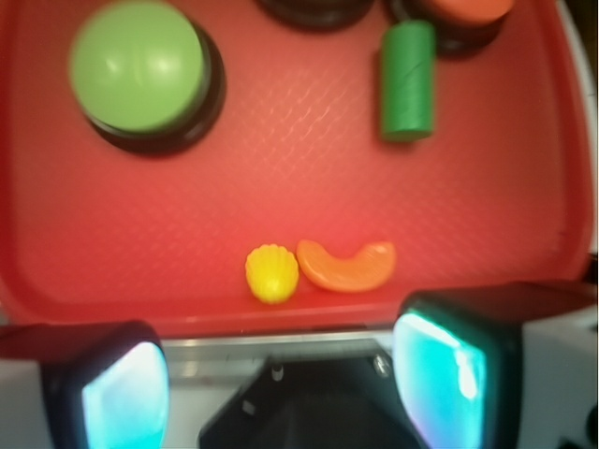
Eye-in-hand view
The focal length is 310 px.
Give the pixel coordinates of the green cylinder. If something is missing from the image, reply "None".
(409, 79)
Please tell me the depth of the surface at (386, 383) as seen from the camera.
16.7 centimeters
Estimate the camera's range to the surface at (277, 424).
16.4 centimeters
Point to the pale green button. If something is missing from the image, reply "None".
(138, 65)
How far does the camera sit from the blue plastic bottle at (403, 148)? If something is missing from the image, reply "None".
None
